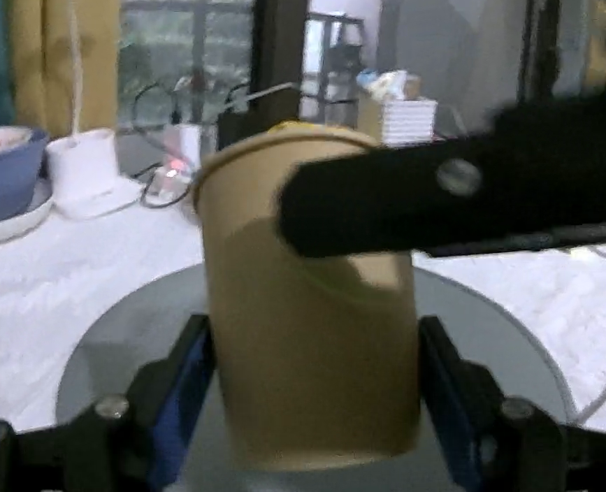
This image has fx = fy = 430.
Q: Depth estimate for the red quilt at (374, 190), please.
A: I don't see the red quilt anywhere in the frame.
Q: Point to a plain brown paper cup, then give the depth in inches.
A: (306, 297), 3.7in
Q: How far is point (333, 45) to point (113, 200)?
A: 19.5in
Q: Do you have the grey round mat in sight?
A: Yes
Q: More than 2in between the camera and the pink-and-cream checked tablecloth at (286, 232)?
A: I can't answer that: there isn't a pink-and-cream checked tablecloth in the photo.
